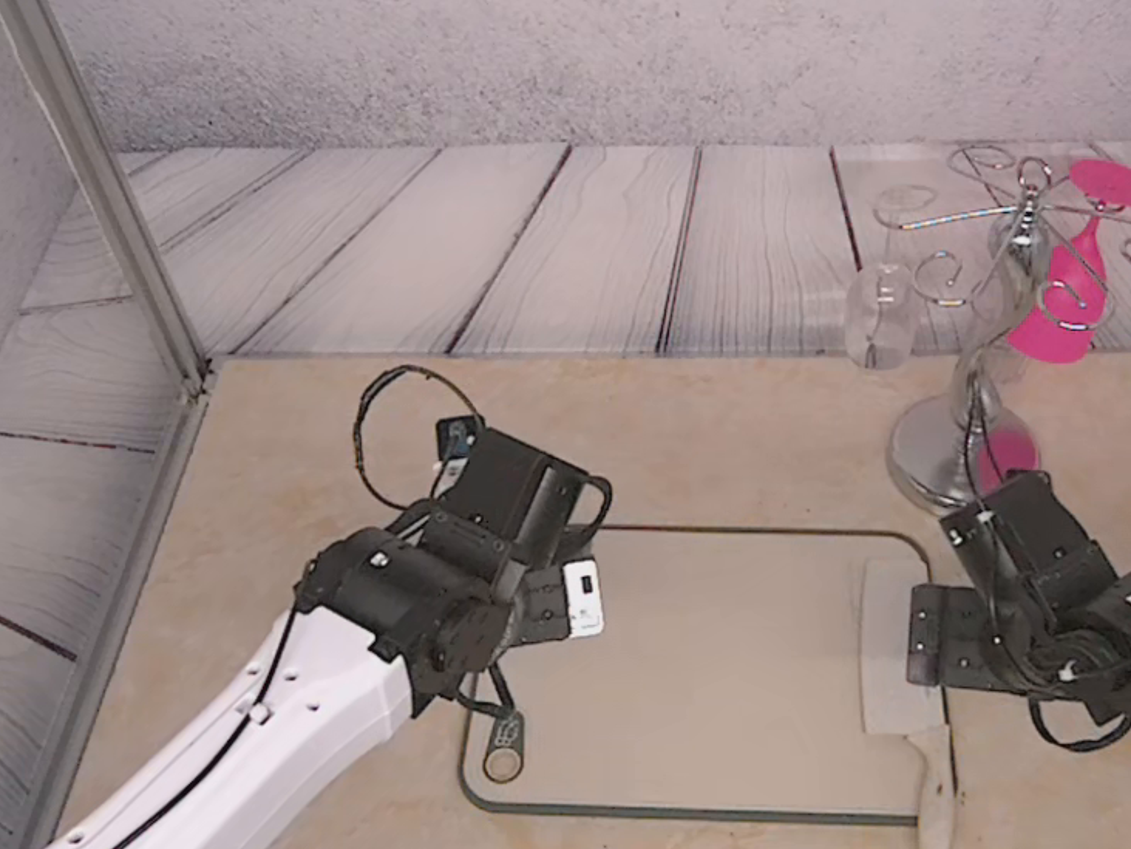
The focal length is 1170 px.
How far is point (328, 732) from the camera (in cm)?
49.7
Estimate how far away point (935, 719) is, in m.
0.951
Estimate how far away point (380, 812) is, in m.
0.922
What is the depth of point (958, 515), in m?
0.668
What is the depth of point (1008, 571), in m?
0.655
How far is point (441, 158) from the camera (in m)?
1.095
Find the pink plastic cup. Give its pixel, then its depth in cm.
(1077, 283), 102.6 cm
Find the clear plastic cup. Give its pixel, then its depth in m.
(878, 313), 1.087 m
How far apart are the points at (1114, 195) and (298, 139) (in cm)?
72.8
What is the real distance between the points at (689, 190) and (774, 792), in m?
0.556
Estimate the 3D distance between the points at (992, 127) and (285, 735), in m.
0.838
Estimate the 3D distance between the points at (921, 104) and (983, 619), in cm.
51.1
